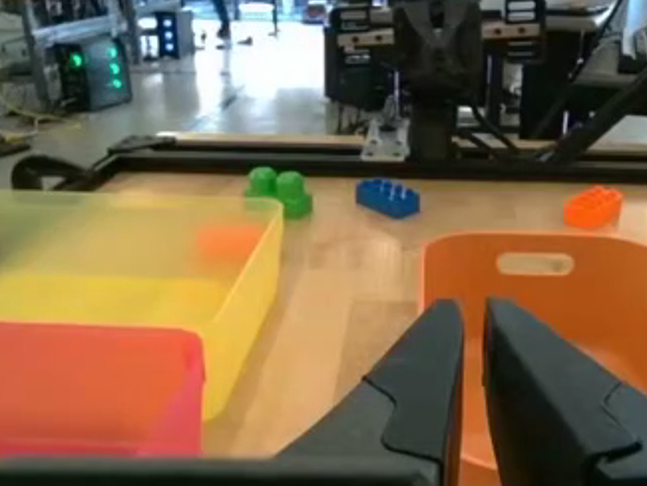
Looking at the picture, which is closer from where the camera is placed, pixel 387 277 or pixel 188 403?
pixel 188 403

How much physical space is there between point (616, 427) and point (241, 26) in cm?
573.7

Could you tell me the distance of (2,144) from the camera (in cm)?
392.2

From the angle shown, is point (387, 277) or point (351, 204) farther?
point (351, 204)

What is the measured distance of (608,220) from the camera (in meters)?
0.596

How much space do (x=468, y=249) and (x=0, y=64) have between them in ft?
17.218

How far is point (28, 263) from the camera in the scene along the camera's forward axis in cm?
53.5

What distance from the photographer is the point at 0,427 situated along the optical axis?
14.18 inches

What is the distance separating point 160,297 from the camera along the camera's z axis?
0.495 metres

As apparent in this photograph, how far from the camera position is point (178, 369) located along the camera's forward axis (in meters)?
0.331

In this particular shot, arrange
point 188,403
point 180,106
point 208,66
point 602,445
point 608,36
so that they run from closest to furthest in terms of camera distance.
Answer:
point 602,445
point 188,403
point 608,36
point 180,106
point 208,66

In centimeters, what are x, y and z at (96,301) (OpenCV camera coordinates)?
(-16.1, 4.2, 49.2)

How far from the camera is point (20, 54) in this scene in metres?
4.994

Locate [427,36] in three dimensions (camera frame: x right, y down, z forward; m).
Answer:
(0.084, -0.166, 0.510)

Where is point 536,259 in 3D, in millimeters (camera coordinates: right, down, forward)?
(134, 11, 393)

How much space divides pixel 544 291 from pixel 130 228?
311 mm

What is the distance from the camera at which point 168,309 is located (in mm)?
479

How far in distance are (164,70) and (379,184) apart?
534.3cm

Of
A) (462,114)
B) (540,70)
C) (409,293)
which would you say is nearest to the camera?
(409,293)

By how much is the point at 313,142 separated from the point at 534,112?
40.3 centimetres

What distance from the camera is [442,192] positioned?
2.256 ft

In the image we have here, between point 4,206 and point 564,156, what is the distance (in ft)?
1.793

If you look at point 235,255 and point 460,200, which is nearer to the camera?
point 235,255
